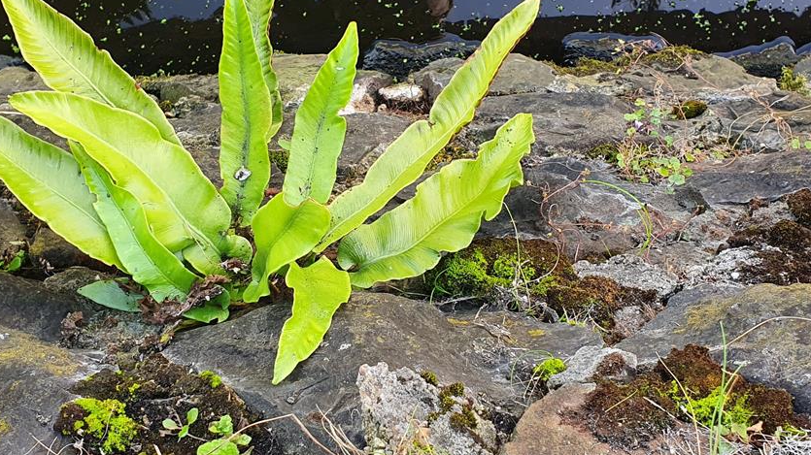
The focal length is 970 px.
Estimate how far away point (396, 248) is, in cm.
66.4
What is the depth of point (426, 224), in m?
0.65
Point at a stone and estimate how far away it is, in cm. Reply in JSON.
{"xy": [374, 341], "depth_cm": 57.4}
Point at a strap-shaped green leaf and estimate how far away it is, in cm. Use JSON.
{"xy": [243, 111], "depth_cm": 68.0}
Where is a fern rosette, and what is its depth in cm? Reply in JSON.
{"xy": [234, 215], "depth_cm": 70.1}
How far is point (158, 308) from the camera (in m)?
0.66
